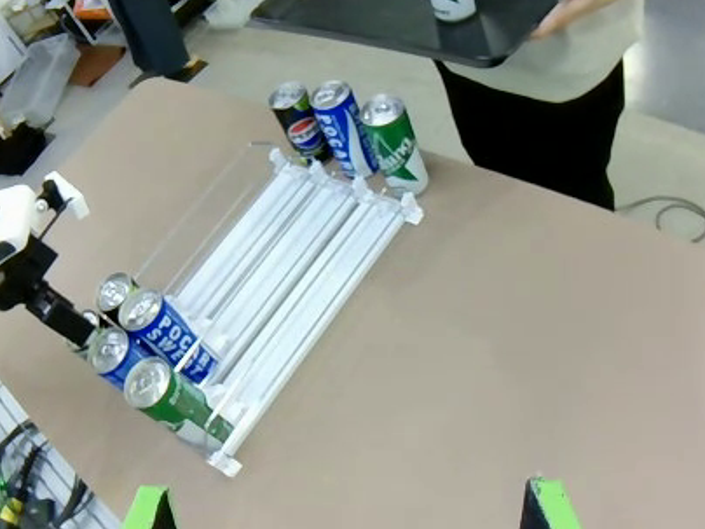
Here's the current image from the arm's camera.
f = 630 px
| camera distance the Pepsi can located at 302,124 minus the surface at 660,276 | 177 mm |
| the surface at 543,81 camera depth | 864 mm |
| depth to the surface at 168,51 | 2661 mm |
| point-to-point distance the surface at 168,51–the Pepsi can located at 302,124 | 2165 mm |
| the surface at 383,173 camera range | 764 mm |
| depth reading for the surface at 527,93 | 899 mm |
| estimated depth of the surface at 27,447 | 938 mm |
